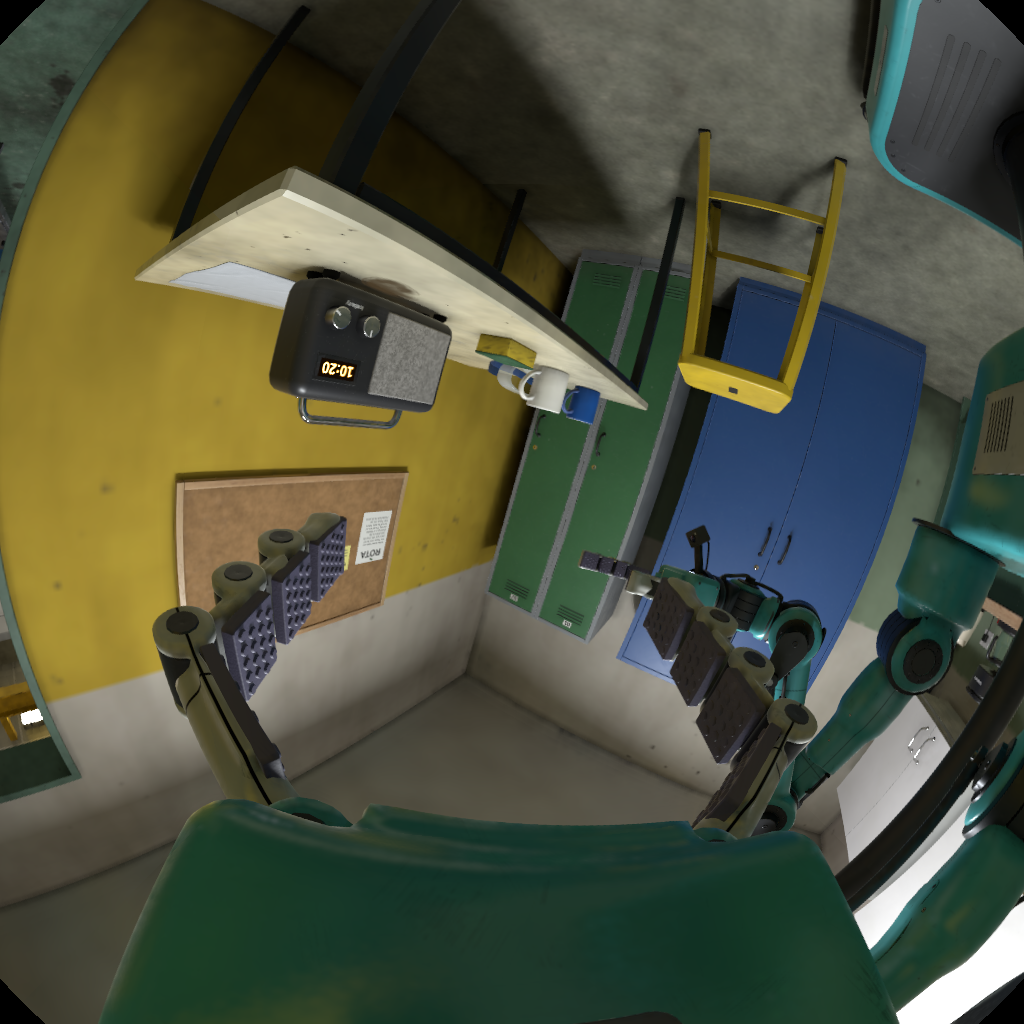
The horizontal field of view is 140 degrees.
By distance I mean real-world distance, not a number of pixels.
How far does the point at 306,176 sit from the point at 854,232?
139.1 centimetres

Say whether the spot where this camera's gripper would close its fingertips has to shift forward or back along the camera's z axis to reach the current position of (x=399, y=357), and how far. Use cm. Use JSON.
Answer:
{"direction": "forward", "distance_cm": 36.8}

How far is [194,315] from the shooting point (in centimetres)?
70.2

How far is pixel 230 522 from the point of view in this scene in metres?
0.98

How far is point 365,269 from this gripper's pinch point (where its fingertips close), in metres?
0.39

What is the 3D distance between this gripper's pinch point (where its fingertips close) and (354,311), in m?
0.42

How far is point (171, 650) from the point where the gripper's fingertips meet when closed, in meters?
0.11

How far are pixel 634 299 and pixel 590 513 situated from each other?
38.68 inches

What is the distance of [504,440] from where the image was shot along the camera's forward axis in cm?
216.8

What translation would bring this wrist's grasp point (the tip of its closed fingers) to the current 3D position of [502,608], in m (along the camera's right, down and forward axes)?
(-0.058, 0.595, 2.477)

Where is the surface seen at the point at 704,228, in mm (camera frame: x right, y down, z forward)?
(435, -641, 722)

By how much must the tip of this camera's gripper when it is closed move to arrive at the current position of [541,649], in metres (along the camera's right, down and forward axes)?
(0.188, 0.838, 2.368)

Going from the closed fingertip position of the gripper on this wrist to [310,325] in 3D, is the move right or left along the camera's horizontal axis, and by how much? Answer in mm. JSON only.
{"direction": "left", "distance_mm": 219}

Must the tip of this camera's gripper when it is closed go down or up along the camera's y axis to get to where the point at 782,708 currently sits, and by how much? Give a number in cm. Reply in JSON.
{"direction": "down", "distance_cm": 2.6}

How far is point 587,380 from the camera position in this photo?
3.082 ft

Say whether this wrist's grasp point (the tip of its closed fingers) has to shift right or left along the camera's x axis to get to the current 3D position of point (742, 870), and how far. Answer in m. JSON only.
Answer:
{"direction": "right", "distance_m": 0.030}

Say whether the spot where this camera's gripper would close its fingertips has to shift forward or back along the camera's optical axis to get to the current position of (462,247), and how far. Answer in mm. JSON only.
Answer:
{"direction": "forward", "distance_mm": 241}

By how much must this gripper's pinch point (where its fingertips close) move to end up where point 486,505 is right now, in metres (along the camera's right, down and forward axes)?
(-0.135, -0.058, 2.105)

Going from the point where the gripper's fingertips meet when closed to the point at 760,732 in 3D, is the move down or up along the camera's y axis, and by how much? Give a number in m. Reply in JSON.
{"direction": "down", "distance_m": 0.033}

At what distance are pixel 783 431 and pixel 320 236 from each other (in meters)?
1.67
